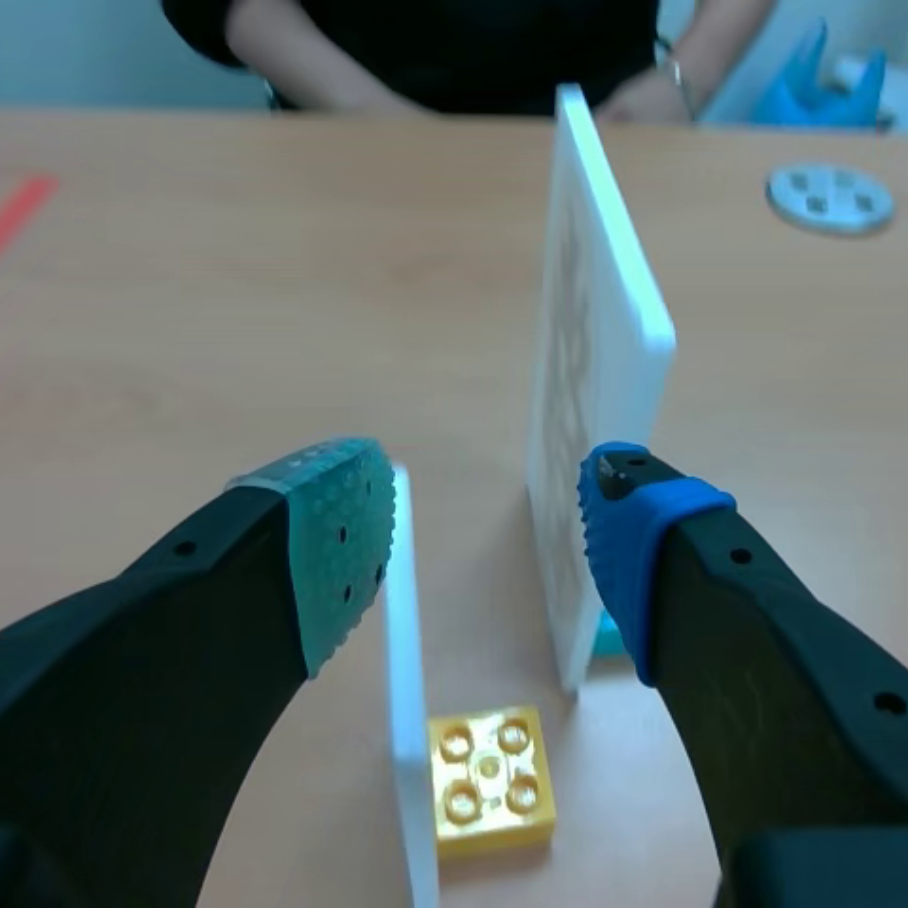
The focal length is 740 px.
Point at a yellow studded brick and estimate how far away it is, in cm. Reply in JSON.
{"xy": [494, 780], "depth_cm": 19.8}
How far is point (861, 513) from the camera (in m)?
0.297
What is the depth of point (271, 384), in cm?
32.9
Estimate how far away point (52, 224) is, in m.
0.407
